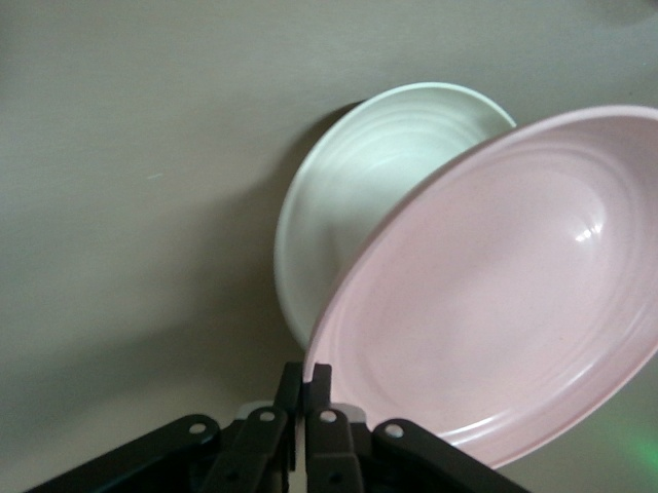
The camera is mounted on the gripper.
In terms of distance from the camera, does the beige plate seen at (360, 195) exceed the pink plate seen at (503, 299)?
yep
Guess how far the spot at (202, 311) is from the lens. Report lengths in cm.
Somewhere near 23.5 cm.
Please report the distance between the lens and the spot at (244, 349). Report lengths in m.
0.250 m from the camera.
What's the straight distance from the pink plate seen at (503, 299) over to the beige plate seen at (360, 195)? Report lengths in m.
Best guess: 0.104 m.
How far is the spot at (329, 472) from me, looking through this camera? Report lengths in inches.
Depth: 3.4 in.
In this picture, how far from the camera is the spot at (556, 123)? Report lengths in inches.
About 5.2 in.
